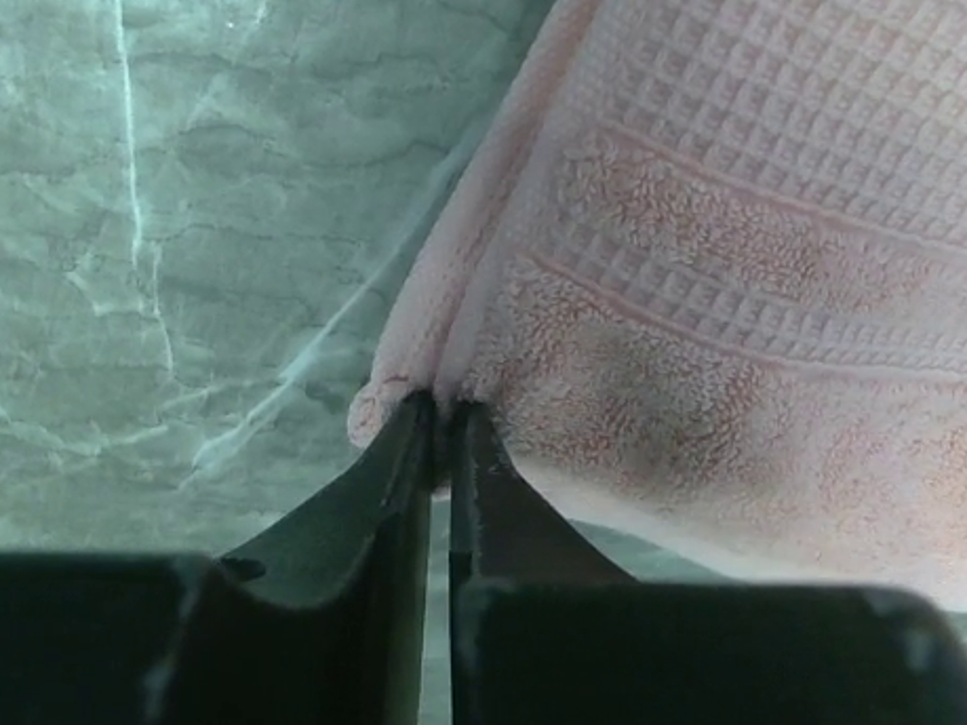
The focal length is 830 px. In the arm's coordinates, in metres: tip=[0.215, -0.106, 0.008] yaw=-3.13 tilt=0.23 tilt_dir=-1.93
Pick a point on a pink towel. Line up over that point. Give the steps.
Pink towel: pixel (788, 260)
Spot straight below the gripper: (446, 416)
Offset right in the image ≈ 0.052 m
Offset up in the image ≈ 0.036 m
Image right, in the arm's axes = (cos(yaw), sin(yaw)) = (cos(-3.13), sin(-3.13)) = (-1.000, -0.012)
Image up, in the arm's axes = (-sin(yaw), cos(yaw)) = (0.012, -1.000)
Move = offset right × image right + offset up × image up = 0.052 × (-1.000, -0.012) + 0.036 × (0.012, -1.000) = (-0.052, -0.037) m
Target = tip + move = (0.215, -0.106) + (-0.052, -0.037) = (0.163, -0.143) m
Distance to move = √((-0.052)² + (-0.037)²) = 0.064 m
Lined up before moving (within 0.02 m)? 0.064 ≥ 0.02, so no
